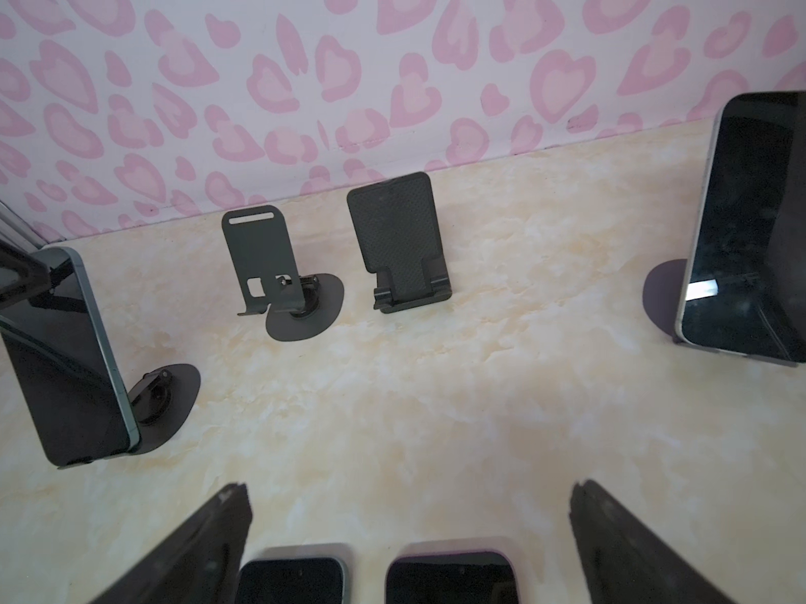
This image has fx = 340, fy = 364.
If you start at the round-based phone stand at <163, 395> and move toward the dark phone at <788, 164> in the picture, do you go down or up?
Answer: up
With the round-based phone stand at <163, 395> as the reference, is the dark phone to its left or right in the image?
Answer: right
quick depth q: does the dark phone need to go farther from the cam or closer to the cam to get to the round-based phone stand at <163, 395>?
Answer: farther
